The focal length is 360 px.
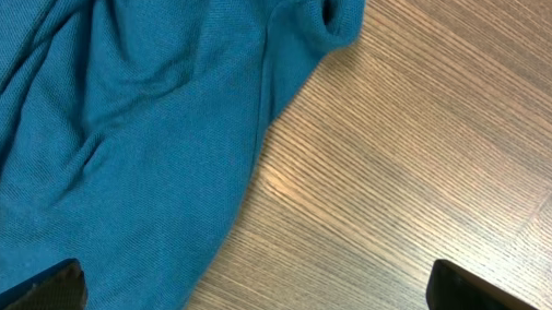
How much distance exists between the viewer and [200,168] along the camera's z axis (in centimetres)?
18.0

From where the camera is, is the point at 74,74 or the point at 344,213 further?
the point at 344,213

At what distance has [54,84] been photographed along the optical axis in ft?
0.555

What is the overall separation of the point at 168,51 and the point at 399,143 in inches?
5.52

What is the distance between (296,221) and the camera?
0.699 feet

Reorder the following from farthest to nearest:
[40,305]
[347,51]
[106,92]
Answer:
[347,51]
[106,92]
[40,305]

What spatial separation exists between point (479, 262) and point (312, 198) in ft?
0.395

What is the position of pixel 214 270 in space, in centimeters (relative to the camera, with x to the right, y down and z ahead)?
(-3.7, 6.9, 21.1)

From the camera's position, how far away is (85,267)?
0.622 feet

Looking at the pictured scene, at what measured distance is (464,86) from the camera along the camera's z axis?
0.704 ft

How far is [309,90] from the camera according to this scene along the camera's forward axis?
202mm

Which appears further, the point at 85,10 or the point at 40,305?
the point at 85,10

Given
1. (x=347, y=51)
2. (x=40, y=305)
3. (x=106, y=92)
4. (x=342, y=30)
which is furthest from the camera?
(x=347, y=51)

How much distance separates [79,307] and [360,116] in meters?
0.167

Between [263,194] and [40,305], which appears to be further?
[263,194]

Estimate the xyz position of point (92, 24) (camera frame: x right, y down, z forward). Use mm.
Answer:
(-92, -66, 173)

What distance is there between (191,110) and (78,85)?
0.202 feet

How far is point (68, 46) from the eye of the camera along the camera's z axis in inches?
6.61

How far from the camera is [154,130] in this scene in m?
0.174

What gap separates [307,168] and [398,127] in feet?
0.194

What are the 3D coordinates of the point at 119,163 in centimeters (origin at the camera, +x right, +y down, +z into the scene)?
(-8.1, 0.4, 18.0)

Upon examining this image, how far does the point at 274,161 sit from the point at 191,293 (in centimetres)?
9.4

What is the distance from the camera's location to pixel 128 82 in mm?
176
